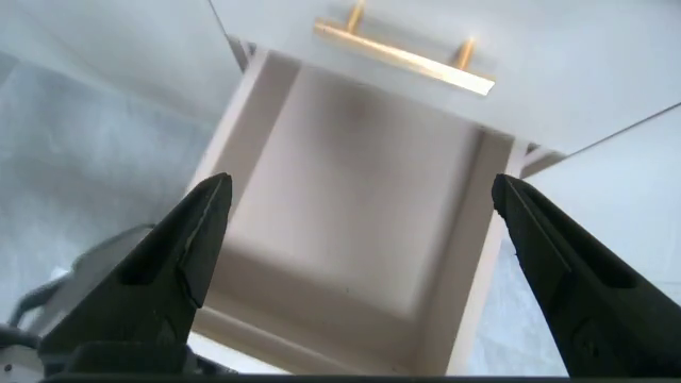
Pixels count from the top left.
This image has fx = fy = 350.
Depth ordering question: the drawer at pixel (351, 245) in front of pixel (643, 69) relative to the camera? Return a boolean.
False
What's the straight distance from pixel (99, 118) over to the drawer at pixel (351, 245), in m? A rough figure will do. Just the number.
0.84
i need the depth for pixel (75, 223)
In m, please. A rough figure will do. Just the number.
0.89
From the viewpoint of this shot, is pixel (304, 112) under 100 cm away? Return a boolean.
True
